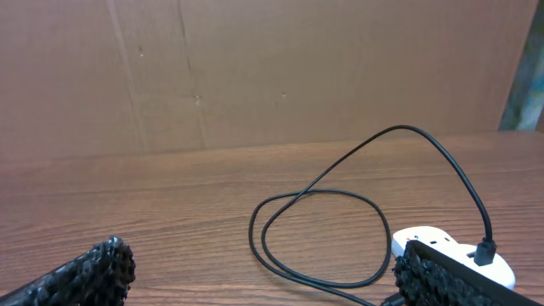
please estimate depth for the black plug
Answer in a sentence.
That's 23.1 cm.
Find the socket. Give the pixel, then the depth in cm.
[433, 236], 30.7 cm
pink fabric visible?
Nope.
Between the spot at pixel [212, 293] and the spot at pixel [279, 253], what's the distance? Answer in a sentence.
I'd say 8.9 cm.
Relative to the camera, is the spot at pixel [405, 95] nearer than the spot at pixel [383, 168]?
Nope.
